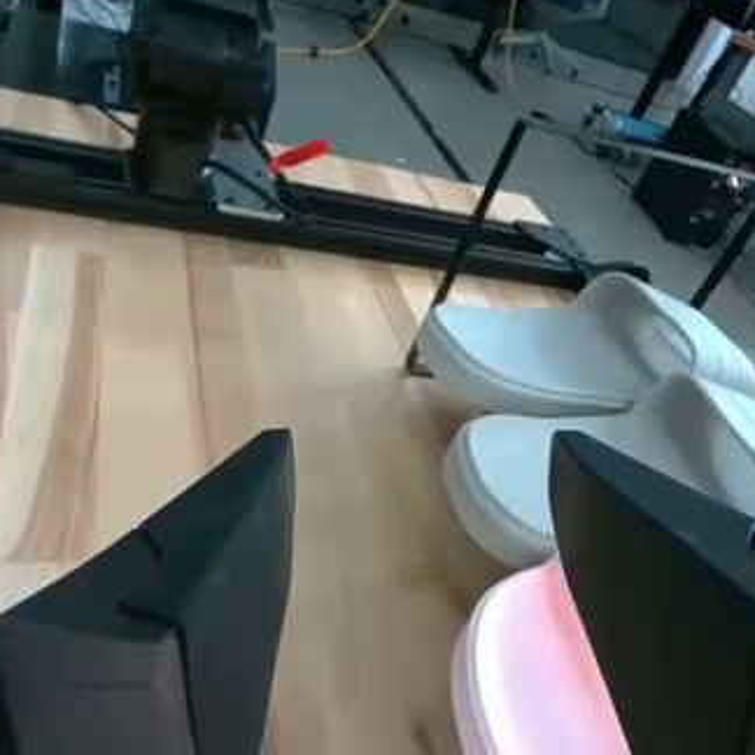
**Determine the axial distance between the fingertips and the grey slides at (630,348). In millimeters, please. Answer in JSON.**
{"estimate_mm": 327}

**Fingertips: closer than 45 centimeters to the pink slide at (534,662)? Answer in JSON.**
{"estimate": true}

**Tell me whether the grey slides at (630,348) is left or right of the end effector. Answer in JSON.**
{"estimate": "right"}

